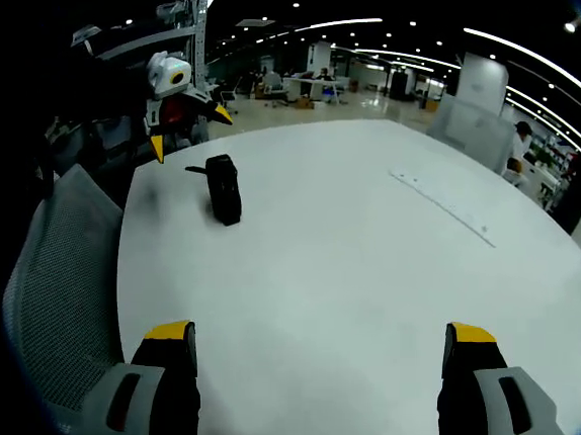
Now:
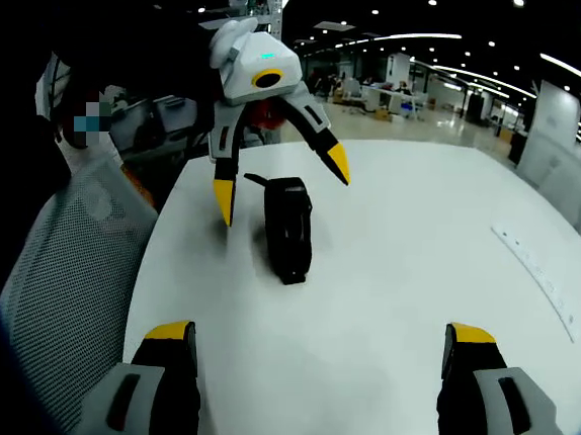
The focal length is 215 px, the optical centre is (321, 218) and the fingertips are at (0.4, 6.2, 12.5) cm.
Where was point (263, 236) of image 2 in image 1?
[210, 205]
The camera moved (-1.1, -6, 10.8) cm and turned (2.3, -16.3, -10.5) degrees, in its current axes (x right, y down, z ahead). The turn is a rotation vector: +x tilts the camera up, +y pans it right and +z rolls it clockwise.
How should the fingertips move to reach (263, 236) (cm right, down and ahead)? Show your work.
Same point in image 1: (210, 205)
Lens distortion: too large to triangulate
Estimated depth: about 25.8 cm
Right of the camera = (x - centre x) * depth / focal length = (263 - 321) * 25.8 / 215 = -7.0 cm
Down from the camera = (y - centre y) * depth / focal length = (236 - 218) * 25.8 / 215 = 2.2 cm
Offset = (right, down, depth) - fingertips = (-7.0, 2.2, 25.8) - (0.4, 6.2, 12.5) = (-7.4, -4.0, 13.3) cm
Would closing now pinch that exact spot? no
